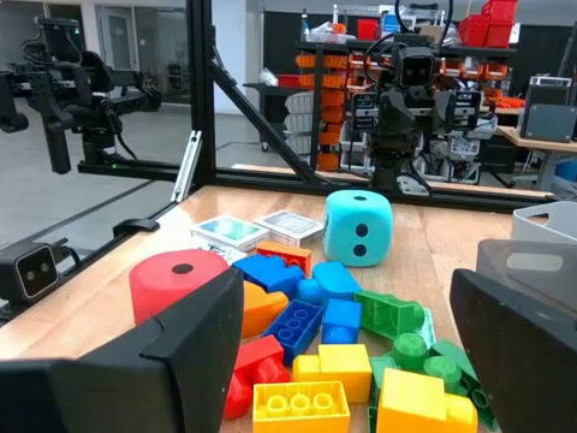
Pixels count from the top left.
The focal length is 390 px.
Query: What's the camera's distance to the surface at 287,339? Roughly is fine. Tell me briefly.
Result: 13 in or so.
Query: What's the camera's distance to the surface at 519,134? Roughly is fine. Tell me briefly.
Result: 84 in or so.
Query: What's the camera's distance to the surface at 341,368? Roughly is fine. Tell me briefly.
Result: 11 in or so.
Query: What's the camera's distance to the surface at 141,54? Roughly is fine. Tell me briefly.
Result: 200 in or so.
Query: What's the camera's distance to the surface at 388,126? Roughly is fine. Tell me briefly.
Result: 22 in or so.
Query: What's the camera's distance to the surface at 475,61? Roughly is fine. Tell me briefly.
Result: 80 in or so.
